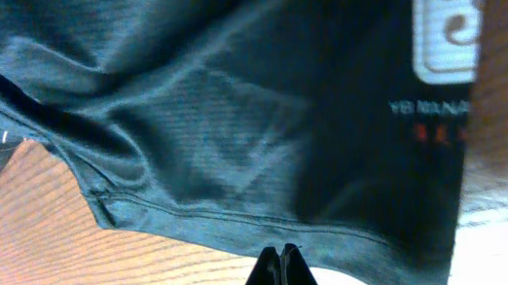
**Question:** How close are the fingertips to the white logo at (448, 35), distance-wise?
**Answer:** 7.7 centimetres

